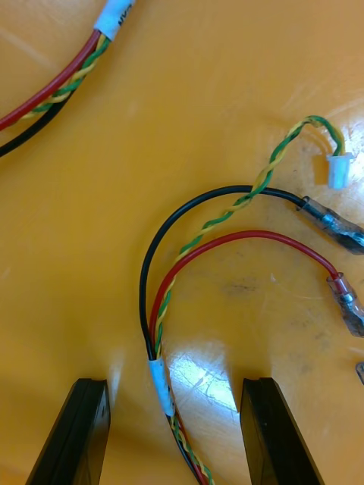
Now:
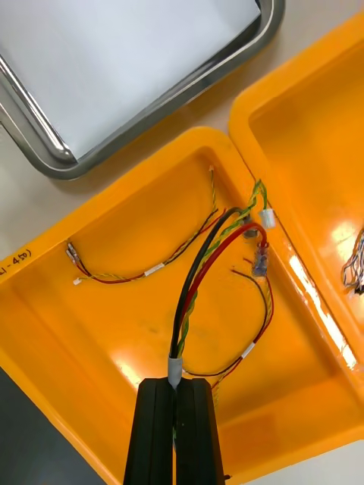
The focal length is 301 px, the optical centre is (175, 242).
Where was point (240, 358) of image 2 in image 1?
out of view
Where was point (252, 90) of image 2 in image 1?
out of view
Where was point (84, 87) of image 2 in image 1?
out of view
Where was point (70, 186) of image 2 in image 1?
out of view
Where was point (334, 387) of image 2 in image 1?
out of view
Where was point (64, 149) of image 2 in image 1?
out of view
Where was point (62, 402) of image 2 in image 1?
out of view
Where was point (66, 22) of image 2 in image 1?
out of view
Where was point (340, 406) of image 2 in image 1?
out of view
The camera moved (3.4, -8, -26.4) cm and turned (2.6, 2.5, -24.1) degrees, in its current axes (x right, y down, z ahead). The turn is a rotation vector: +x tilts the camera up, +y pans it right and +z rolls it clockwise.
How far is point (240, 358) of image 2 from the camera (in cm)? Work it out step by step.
In image 1: out of view, so can't triangulate
Depth: about 35.2 cm
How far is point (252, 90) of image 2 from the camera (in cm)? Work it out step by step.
In image 1: out of view, so can't triangulate
Depth: about 21.6 cm
